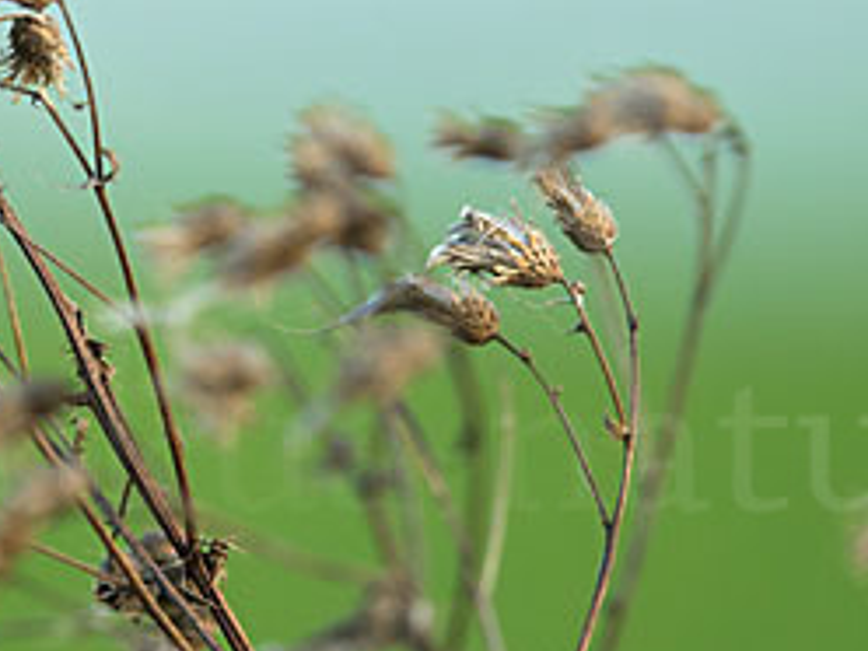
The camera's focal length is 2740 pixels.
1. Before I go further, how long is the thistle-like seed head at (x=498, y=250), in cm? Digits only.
2.2
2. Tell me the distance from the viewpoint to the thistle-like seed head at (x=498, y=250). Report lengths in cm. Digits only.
47.3
